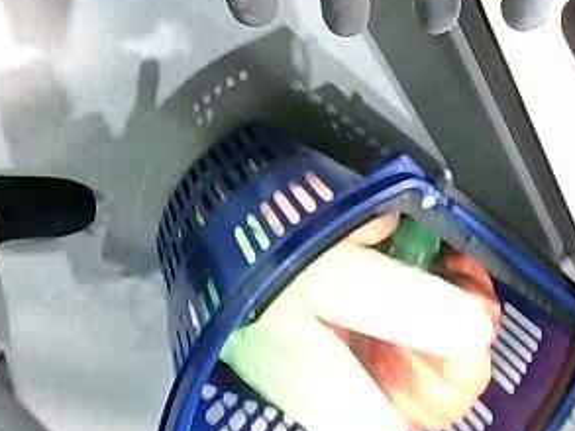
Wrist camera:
Question: In this image, which is closer: the spot at pixel 411,275 or the spot at pixel 169,159?
Options: the spot at pixel 169,159 | the spot at pixel 411,275
Answer: the spot at pixel 411,275

Question: Along the viewing direction, how far away is the spot at pixel 397,292?
Options: 57.6 cm | 82.5 cm
Answer: 57.6 cm

Question: Is the spot at pixel 91,304 or is the spot at pixel 442,375 the farther one from the camera?
Options: the spot at pixel 442,375 | the spot at pixel 91,304
Answer: the spot at pixel 91,304

Question: Tell me how far into the scene the spot at pixel 242,171 sits, measured from the camera.
Options: 59.4 cm | 130.6 cm
Answer: 59.4 cm

Question: From the spot at pixel 169,159, how far is the spot at pixel 242,171?
Options: 1.8 cm | 18.8 cm | 3.9 cm | 8.6 cm
Answer: 18.8 cm

Question: Can you tell how far the spot at pixel 156,157 is from the camera?
Options: 35.0 cm | 74.7 cm | 159.5 cm
Answer: 74.7 cm

Question: Find the distance between the spot at pixel 442,375 and the spot at pixel 91,304.
Options: 43.3 cm | 29.0 cm
Answer: 43.3 cm

